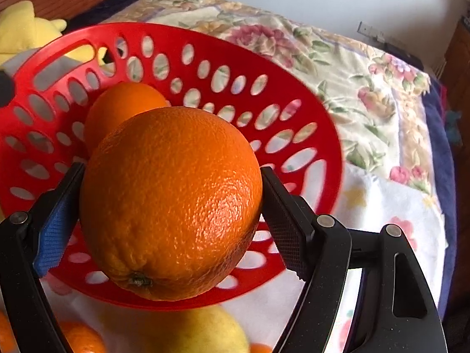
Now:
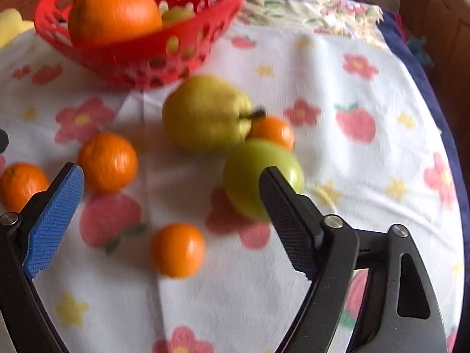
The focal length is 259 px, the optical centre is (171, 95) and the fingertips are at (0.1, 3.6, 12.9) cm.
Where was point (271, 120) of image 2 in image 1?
[265, 348]
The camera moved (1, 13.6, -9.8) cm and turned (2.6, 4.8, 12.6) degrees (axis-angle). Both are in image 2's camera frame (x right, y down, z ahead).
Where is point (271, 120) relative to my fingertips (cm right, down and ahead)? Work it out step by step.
Same point in image 1: (265, 348)
Lens distortion: too large to triangulate
Depth by eye ~ 18.4 cm
Right of the camera ~ 7.5 cm
Down from the camera ~ 1.9 cm
From the fingertips = (right, down, depth) - fingertips = (7.5, 1.9, 18.4) - (0.1, 3.6, 12.9) = (7.4, -1.7, 5.5) cm
Is that point where the fingertips would close? no
